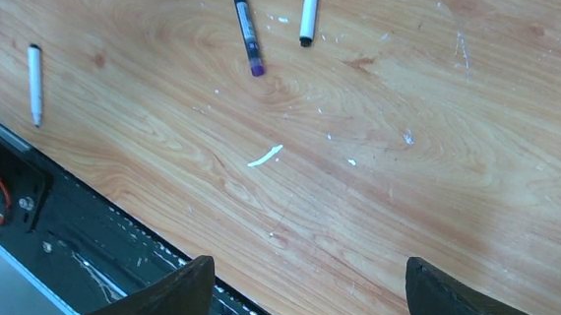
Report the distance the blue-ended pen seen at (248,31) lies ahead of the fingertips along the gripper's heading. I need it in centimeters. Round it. 22 centimeters.
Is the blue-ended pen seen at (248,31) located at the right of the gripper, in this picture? No.
